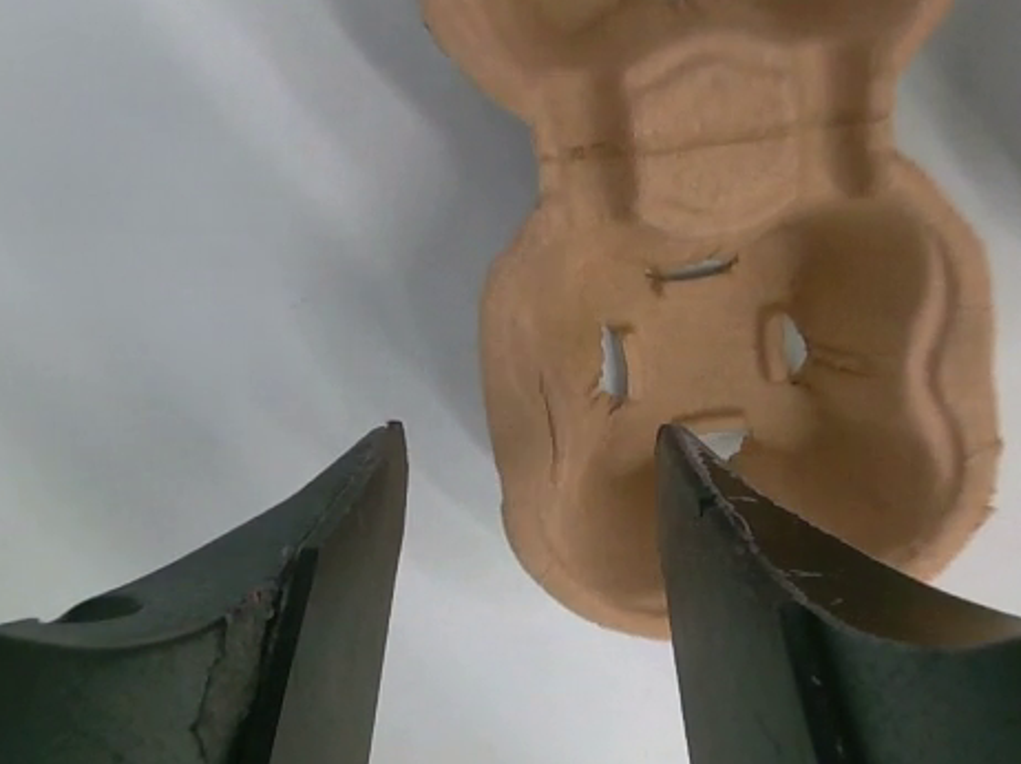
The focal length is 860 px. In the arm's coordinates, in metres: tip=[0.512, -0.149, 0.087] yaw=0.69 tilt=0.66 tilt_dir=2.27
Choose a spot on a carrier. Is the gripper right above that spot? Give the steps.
Carrier: at (730, 230)
Spot straight below the gripper: (528, 394)
Offset right in the picture ≈ 0.040 m
Offset up in the picture ≈ 0.032 m
Picture right, in the arm's axes = (cos(yaw), sin(yaw)) = (cos(0.69), sin(0.69)) = (0.771, 0.637)
Picture up, in the arm's axes = (-sin(yaw), cos(yaw)) = (-0.637, 0.771)
Move = offset right × picture right + offset up × picture up = 0.040 × (0.771, 0.637) + 0.032 × (-0.637, 0.771) = (0.010, 0.050) m
New position = tip + move = (0.512, -0.149) + (0.010, 0.050) = (0.522, -0.099) m
Distance to move = √(0.010² + 0.050²) = 0.051 m
Lined up (within 0.02 m)? 0.051 ≥ 0.02, so no
